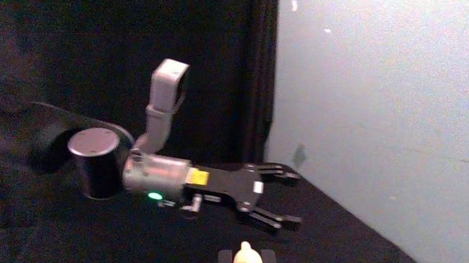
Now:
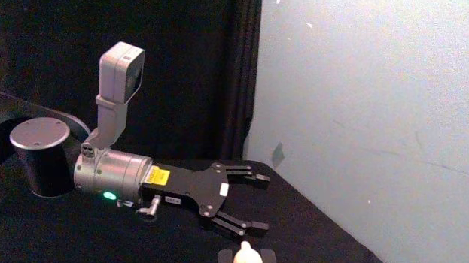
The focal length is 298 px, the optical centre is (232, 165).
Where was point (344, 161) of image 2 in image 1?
[366, 160]
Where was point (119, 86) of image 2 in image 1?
[167, 97]
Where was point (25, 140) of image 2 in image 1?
[82, 149]
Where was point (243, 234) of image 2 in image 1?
[279, 226]
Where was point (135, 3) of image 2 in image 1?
[159, 16]
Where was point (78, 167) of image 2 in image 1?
[127, 171]
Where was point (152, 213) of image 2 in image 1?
[195, 209]
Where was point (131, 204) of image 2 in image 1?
[172, 203]
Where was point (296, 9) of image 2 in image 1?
[313, 15]
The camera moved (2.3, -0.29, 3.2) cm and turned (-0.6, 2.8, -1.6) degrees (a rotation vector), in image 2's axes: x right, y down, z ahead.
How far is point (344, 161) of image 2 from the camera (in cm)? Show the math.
Same point in image 1: (366, 160)
Lens distortion: small
Without the rotation = (366, 160) rotated by (0.6, -2.8, 1.6) degrees = (349, 160)
Parallax in x = 349 − 344 = 5 px, too small to triangulate
Depth by eye ≈ 56.4 cm
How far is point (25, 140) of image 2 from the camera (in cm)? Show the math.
Same point in image 1: (82, 149)
Lens distortion: small
Without the rotation = (82, 149) rotated by (0.6, -2.8, 1.6) degrees = (64, 141)
Parallax in x = 64 − 25 = 39 px
Pixels from centre = 64 − 232 = -168 px
Depth = (focal length × move right − pixels from centre × move ahead) ÷ parallax = (298 × 2.3 − (-168) × 3.2) ÷ 39 = (685.4 − (-537.6)) ÷ 39 = 1223 ÷ 39 = 31.4 cm
